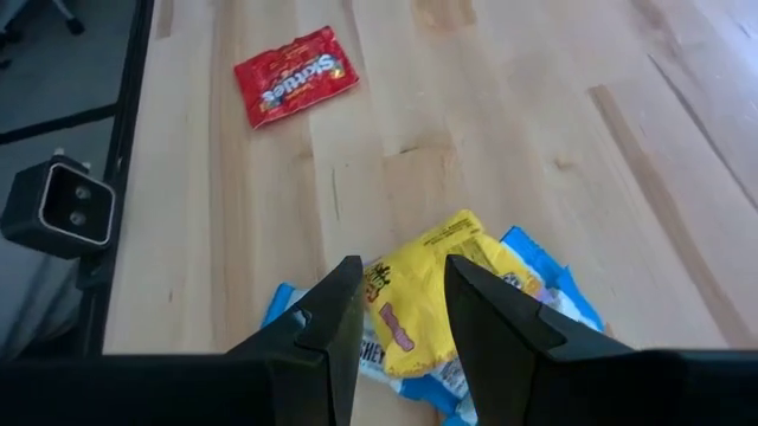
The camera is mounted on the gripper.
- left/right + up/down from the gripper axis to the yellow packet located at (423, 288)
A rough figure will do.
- right 1 centimetre / down 4 centimetres
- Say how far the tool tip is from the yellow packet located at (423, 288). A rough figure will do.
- 7 centimetres
